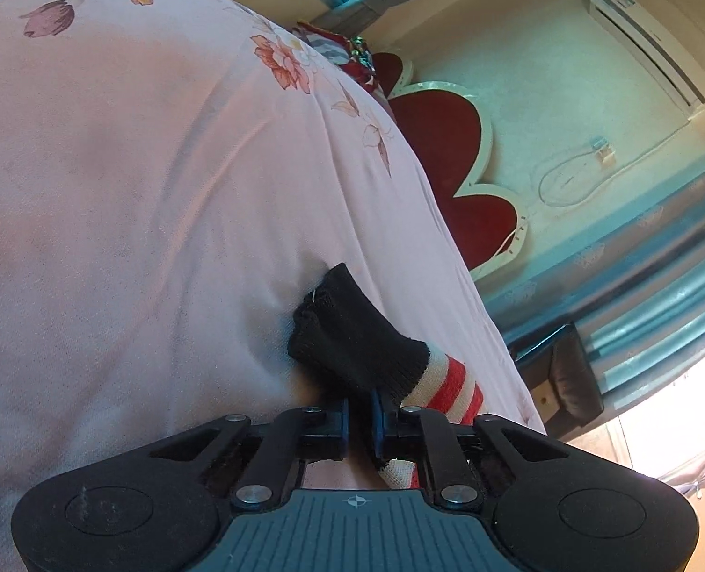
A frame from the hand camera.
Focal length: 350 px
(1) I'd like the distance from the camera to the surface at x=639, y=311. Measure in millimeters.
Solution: 1166 mm.
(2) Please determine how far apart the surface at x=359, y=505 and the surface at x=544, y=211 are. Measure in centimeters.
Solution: 169.5 cm.
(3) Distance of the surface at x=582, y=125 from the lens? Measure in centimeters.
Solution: 131.9 cm.
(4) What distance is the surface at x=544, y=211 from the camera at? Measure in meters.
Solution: 1.441 m.
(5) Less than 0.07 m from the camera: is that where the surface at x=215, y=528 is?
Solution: Yep.
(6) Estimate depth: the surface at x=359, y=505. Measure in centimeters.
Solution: 5.9 cm.
